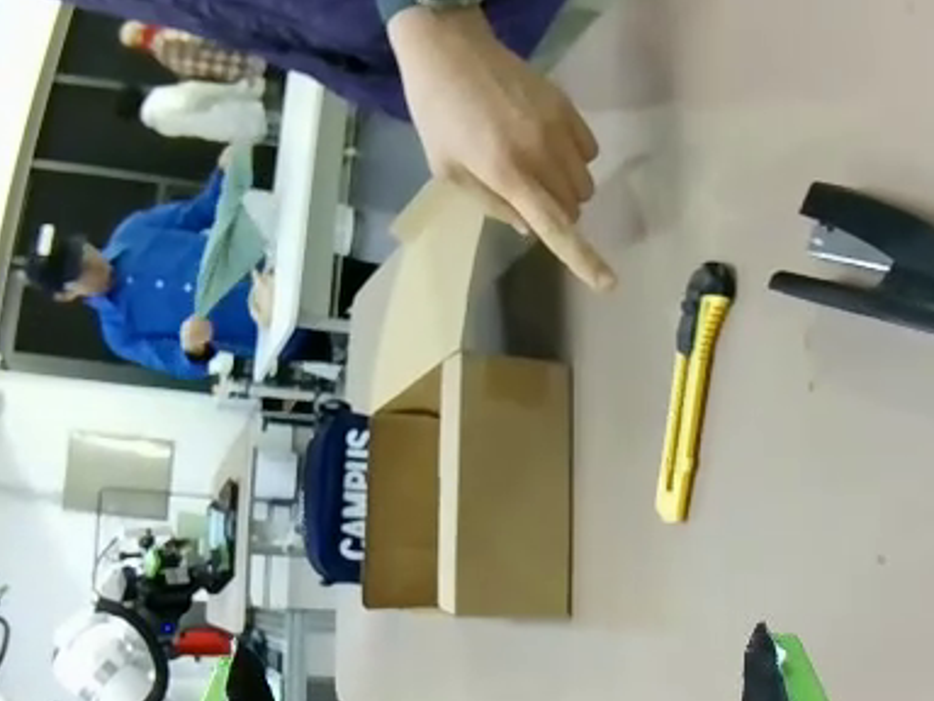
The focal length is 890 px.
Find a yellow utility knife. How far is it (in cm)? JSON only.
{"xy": [691, 390], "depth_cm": 47.9}
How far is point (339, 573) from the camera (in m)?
1.006
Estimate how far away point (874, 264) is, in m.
0.342
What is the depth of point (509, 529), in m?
0.593
